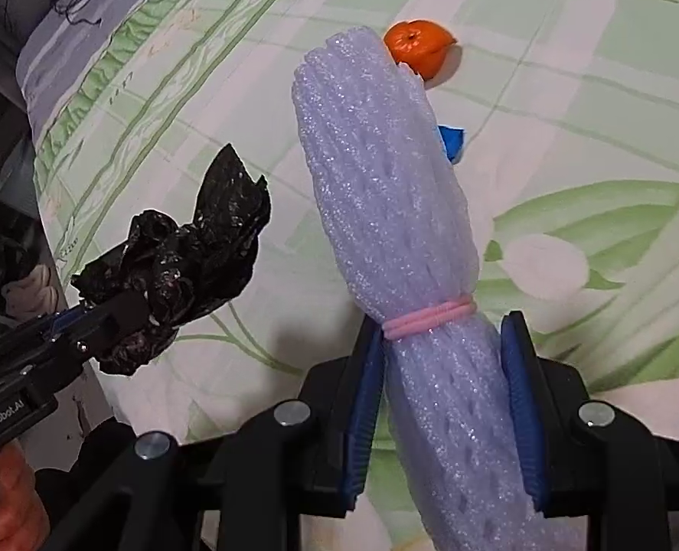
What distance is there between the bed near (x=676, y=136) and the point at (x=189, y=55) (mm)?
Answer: They're about 601 mm apart.
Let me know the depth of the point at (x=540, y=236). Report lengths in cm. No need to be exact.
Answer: Close to 26 cm.
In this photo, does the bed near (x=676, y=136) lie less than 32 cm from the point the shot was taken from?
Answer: Yes
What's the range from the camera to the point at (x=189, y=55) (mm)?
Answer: Close to 588 mm.
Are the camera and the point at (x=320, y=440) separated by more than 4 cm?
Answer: Yes
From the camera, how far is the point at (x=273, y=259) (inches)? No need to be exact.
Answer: Close to 14 in.
